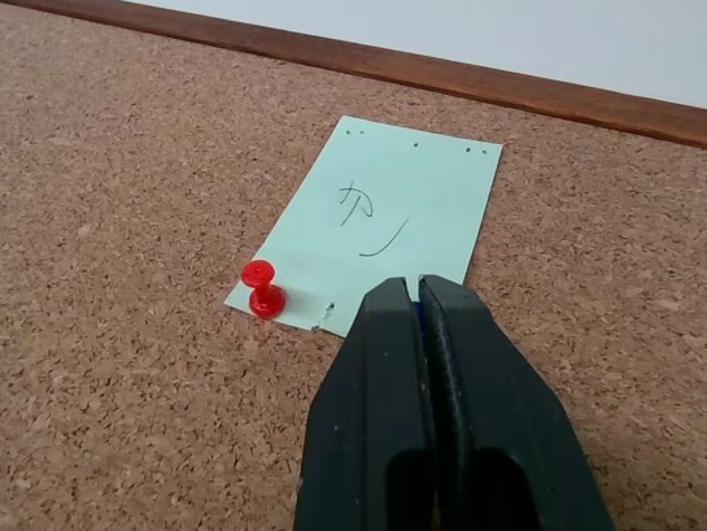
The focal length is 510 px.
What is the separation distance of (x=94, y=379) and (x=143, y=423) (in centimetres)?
1.6

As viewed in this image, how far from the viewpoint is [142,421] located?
0.102 meters

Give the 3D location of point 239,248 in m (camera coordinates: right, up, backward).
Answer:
(-0.029, 0.004, -0.129)

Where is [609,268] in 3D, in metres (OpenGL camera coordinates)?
(0.061, -0.001, -0.120)

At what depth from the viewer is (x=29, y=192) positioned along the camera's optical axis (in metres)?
0.147

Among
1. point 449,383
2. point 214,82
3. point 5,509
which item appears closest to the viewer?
point 449,383

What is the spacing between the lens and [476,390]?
0.218 ft

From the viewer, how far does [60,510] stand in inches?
3.60

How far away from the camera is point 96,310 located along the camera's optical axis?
0.390 feet

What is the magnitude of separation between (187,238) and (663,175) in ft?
0.430

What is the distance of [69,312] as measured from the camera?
0.119 m

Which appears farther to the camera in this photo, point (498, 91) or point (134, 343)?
point (498, 91)

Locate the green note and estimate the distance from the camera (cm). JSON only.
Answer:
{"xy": [383, 221], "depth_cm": 13.3}

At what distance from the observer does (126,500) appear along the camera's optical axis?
0.302ft

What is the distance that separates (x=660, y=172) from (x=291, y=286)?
0.354ft

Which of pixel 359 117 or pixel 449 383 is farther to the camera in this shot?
pixel 359 117

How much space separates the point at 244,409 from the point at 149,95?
0.126 meters

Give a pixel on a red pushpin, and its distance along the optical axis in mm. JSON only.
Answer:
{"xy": [261, 290], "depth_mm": 111}

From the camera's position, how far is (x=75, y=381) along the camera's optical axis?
0.353ft
